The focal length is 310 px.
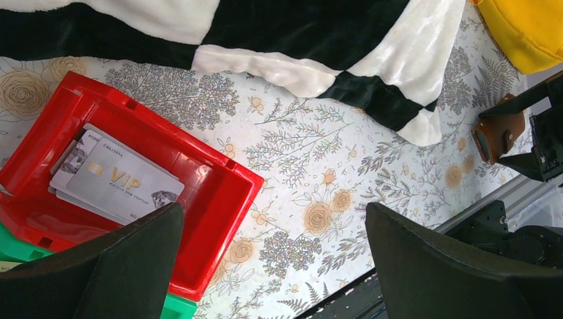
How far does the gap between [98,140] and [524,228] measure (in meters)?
0.539

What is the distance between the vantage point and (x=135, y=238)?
9.7cm

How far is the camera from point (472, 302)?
67 millimetres

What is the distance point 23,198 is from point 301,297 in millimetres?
312

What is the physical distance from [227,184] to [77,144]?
0.444ft

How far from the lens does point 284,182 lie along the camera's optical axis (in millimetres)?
378

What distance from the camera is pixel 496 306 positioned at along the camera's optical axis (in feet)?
0.197

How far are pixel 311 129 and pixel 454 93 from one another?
27.0 cm

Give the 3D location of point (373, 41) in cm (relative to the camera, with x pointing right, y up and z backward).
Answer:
(8.1, 10.4, -27.8)

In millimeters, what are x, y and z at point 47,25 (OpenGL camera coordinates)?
(-159, 91, -212)

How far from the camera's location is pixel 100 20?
22.6cm

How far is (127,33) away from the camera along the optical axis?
9.34 inches

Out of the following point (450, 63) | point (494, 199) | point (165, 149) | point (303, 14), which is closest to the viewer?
point (303, 14)

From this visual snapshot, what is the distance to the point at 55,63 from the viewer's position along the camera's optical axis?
275 mm

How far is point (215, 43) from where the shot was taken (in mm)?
253

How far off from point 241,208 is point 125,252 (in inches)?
7.18

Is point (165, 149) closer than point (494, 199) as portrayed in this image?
Yes

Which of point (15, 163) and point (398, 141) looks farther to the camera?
point (398, 141)

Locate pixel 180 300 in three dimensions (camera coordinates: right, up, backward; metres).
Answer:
(-0.083, -0.115, -0.252)

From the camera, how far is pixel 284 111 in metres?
0.373

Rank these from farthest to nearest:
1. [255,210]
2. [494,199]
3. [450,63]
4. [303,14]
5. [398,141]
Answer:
[494,199], [450,63], [398,141], [255,210], [303,14]

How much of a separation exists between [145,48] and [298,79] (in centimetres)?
14.7

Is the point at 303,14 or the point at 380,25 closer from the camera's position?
the point at 303,14
